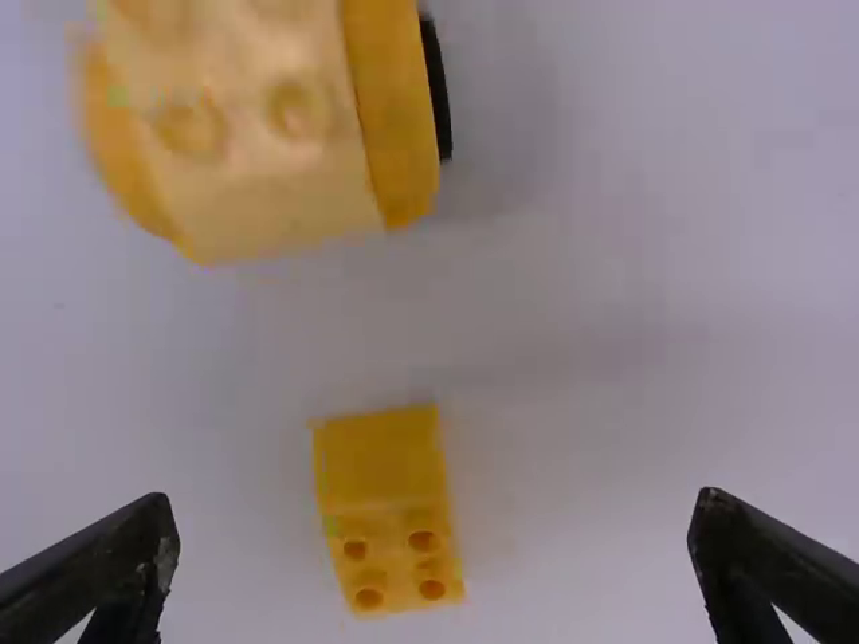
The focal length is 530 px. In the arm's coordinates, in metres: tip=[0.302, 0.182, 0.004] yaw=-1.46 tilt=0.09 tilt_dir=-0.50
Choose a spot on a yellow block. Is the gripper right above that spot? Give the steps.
Yellow block: at (389, 510)
Going straight down, the gripper lands at: (425, 402)
Gap right in the image ~ -0.009 m
Gap up in the image ~ -0.015 m
Image right, in the arm's axes = (cos(yaw), sin(yaw)) = (cos(-1.46), sin(-1.46)) = (0.111, -0.994)
Image up, in the arm's axes = (-sin(yaw), cos(yaw)) = (0.994, 0.111)
Move = gap right * image right + gap up * image up = -0.009 * (0.111, -0.994) + (-0.015) * (0.994, 0.111) = (-0.016, 0.007) m
Goal = tip + move = (0.302, 0.182) + (-0.016, 0.007) = (0.286, 0.189) m
Distance to move = sqrt((-0.016)**2 + 0.007**2) = 0.017 m
Lined up (within 0.02 m)? 0.017 < 0.02, so yes
